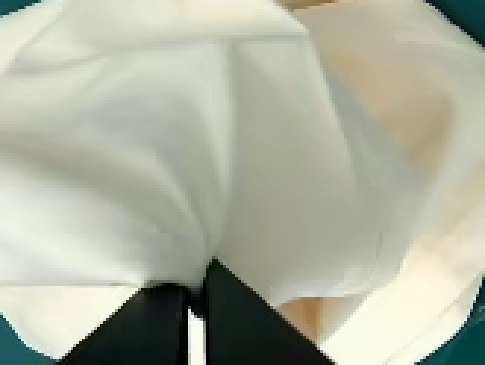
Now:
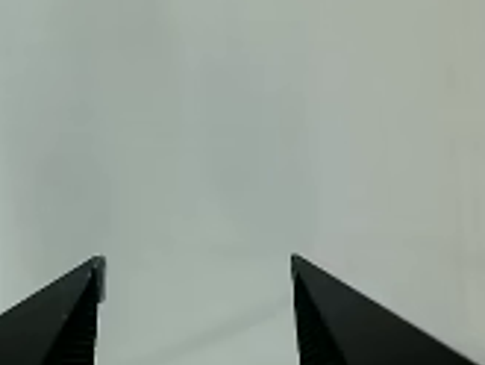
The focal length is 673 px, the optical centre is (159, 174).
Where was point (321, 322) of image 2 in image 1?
on the gripper
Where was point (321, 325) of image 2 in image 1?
on the gripper
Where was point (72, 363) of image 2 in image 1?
on the gripper
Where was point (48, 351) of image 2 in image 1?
on the gripper
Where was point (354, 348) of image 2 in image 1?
on the gripper
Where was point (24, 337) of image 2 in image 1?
on the gripper
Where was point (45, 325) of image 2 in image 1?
on the gripper
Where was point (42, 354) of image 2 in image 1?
on the gripper
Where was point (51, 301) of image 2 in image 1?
on the gripper
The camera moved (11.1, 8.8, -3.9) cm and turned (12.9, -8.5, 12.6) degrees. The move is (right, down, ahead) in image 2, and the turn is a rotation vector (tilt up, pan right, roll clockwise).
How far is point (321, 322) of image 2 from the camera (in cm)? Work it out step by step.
In image 1: it moves with the camera, so can't triangulate
Estimated depth ≈ 15.1 cm
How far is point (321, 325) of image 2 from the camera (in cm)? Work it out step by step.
In image 1: it moves with the camera, so can't triangulate
Estimated depth ≈ 15.1 cm
